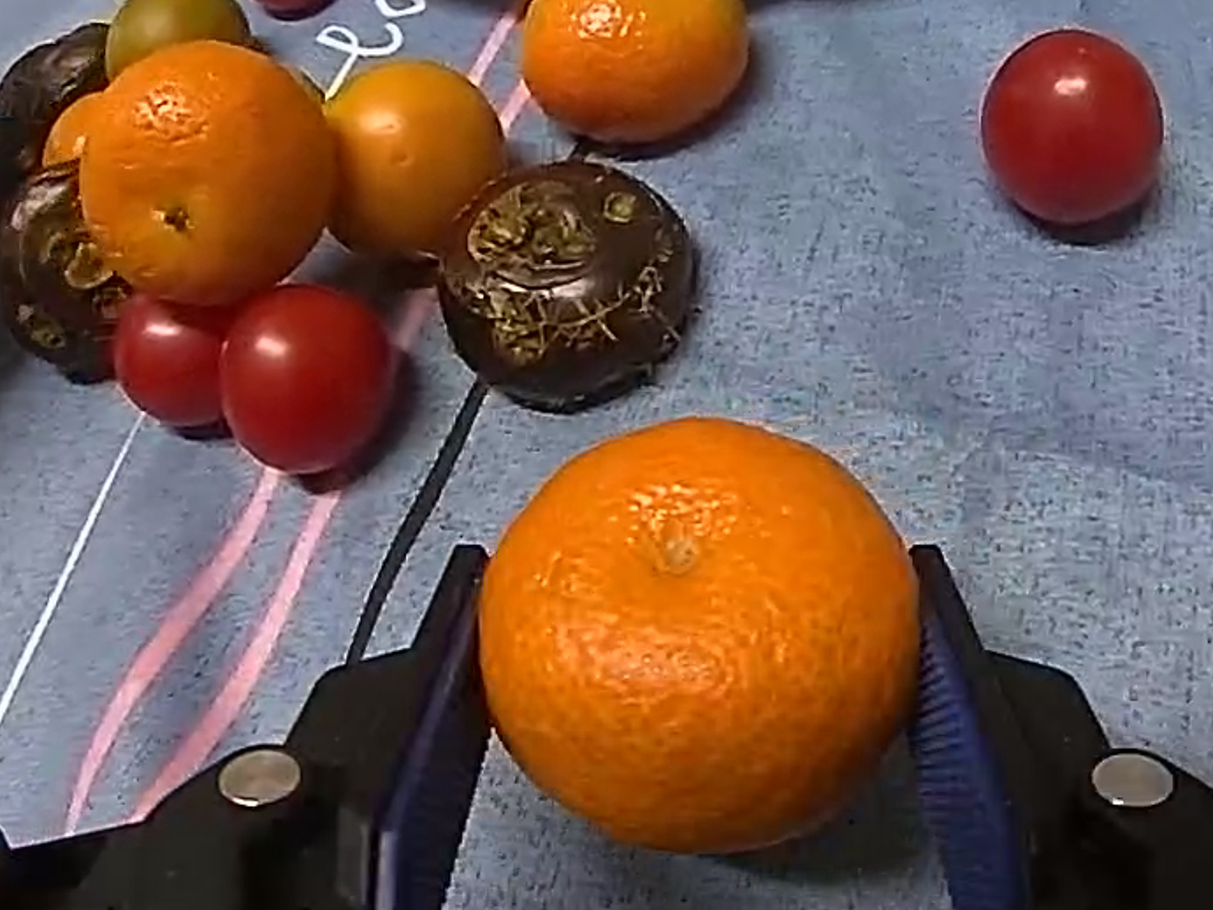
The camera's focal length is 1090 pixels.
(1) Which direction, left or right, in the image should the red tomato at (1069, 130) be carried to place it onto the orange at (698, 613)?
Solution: left
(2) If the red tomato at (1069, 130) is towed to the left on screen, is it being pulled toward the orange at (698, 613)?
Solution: yes
